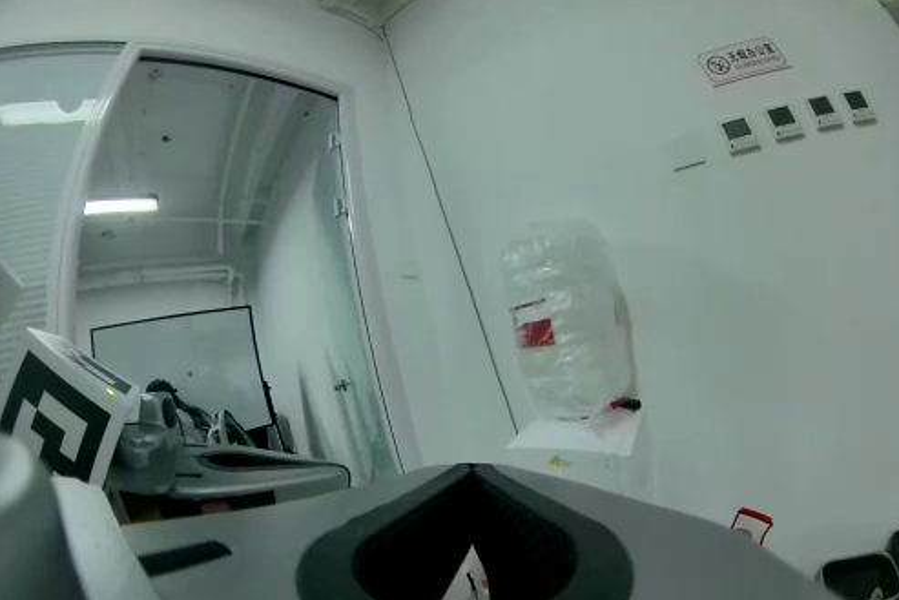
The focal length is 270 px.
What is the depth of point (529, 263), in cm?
59.2
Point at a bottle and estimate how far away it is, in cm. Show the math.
Position in the image: (568, 325)
Edge pixels: (552, 224), (586, 416)
Size in the image = √((586 − 552)² + (416 − 224)²) = 195 px
True size ≈ 42.3 cm
Distance from the camera = focal length × true size ÷ size in the image = 270 × 42.3 ÷ 195 = 58.6 cm
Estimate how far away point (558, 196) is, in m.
0.758
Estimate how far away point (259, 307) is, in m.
3.247
